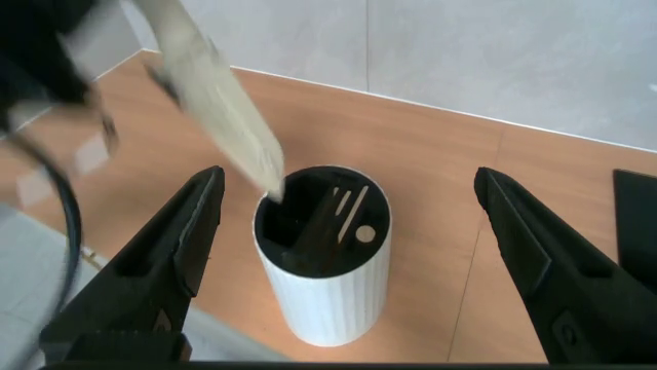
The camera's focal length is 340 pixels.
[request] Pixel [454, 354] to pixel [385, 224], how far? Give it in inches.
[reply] 8.3 in
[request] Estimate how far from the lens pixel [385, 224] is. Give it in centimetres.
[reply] 36.1 cm
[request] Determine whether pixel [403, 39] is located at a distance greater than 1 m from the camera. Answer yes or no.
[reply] No
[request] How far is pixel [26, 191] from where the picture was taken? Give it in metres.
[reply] 0.720 m
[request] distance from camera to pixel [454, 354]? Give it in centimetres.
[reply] 42.5 cm
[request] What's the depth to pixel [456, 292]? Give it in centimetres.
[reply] 48.1 cm
